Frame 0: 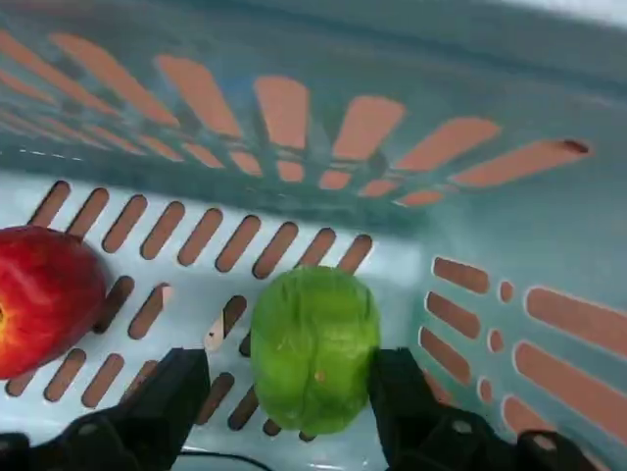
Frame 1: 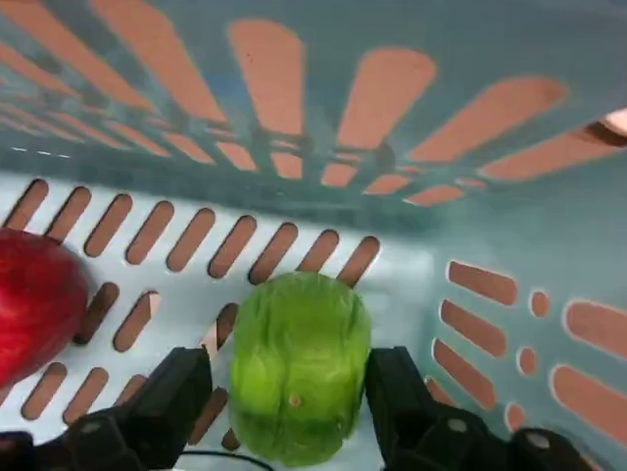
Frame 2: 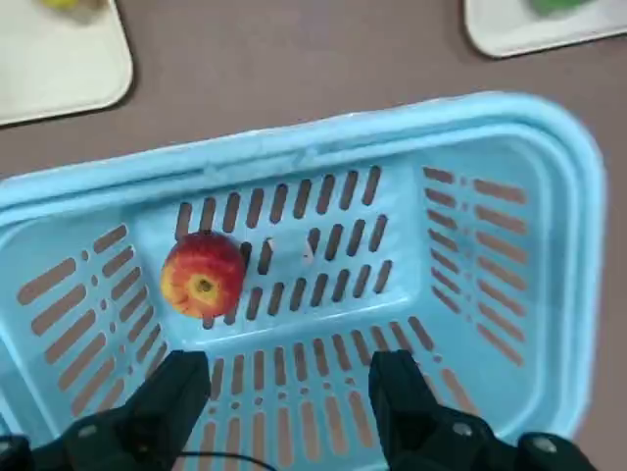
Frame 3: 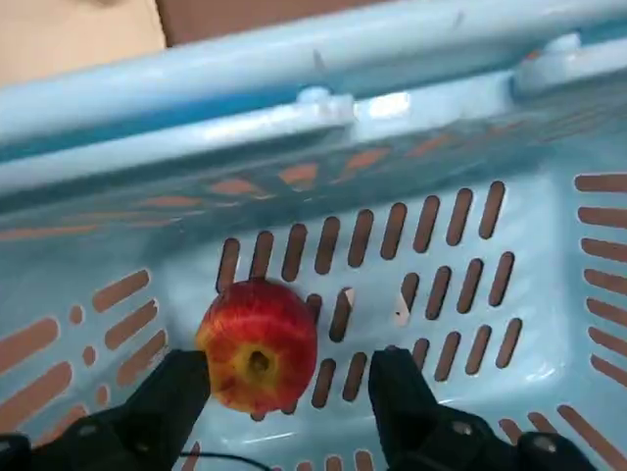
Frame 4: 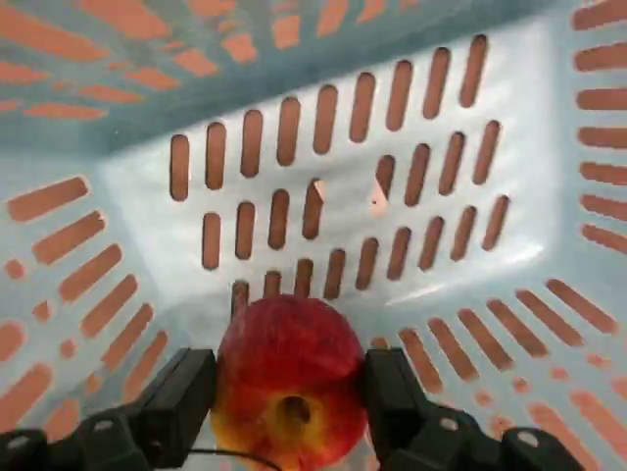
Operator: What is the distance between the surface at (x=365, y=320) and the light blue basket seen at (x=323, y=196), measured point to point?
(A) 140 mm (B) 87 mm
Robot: B
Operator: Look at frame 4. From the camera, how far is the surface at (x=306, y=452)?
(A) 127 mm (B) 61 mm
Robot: A
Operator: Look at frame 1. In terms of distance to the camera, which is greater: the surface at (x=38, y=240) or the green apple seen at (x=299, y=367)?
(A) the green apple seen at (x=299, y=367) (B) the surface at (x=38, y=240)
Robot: B
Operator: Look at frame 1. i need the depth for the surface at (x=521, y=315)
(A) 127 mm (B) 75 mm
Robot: A
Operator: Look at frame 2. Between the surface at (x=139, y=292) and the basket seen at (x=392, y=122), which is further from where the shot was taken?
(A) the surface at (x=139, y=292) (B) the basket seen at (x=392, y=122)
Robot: A
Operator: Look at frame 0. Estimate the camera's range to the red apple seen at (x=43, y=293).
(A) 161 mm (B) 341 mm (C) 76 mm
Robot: A
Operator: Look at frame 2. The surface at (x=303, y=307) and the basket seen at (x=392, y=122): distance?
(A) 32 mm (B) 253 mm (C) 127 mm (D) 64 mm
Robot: B
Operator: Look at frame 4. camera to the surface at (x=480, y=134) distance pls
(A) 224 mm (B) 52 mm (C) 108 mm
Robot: A
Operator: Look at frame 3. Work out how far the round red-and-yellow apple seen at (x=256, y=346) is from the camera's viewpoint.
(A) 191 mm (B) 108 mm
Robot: A
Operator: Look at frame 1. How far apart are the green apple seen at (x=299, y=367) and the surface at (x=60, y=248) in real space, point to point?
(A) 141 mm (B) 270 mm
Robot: A
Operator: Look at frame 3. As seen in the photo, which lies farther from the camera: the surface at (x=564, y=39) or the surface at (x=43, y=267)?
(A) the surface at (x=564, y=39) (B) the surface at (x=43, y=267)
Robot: B
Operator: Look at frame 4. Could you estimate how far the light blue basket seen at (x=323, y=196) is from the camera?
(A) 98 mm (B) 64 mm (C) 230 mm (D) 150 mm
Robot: C
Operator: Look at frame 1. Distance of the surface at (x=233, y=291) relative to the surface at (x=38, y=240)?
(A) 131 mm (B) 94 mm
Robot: B
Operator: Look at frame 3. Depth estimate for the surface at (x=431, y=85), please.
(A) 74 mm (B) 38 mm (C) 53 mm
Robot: A
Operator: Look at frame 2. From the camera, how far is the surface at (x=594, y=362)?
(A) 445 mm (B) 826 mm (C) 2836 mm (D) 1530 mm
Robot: A
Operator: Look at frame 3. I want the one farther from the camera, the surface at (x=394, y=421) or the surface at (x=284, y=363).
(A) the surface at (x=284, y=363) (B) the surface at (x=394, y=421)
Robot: A
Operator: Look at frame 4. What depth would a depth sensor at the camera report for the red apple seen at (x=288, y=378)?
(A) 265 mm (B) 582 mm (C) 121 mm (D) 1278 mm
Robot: C
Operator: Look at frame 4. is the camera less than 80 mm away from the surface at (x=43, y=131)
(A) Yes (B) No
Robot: B
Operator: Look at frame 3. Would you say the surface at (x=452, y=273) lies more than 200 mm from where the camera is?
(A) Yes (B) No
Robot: A
